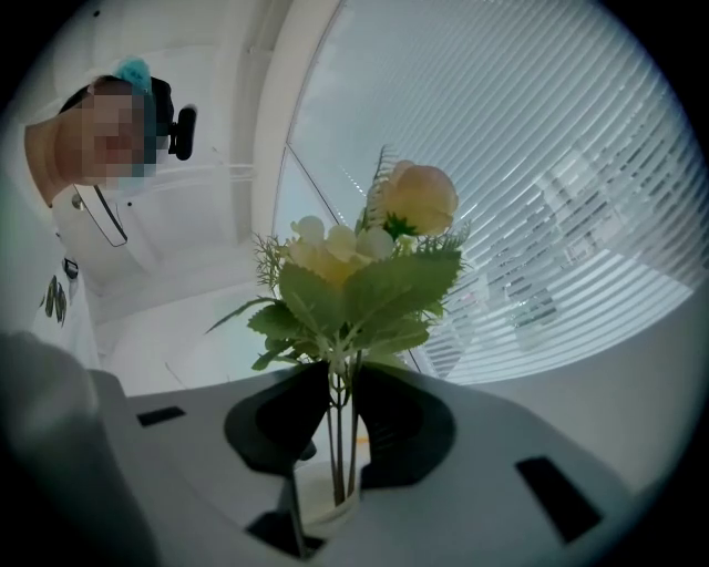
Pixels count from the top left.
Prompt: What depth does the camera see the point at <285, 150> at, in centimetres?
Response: 88.6 centimetres.

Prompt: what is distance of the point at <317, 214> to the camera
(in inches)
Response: 30.9 inches.

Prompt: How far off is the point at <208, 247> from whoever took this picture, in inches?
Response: 80.8 inches.

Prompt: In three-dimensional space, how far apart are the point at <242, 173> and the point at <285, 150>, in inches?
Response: 46.4 inches.

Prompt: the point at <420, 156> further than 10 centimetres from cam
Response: Yes.

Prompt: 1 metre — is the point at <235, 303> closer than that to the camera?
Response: No.

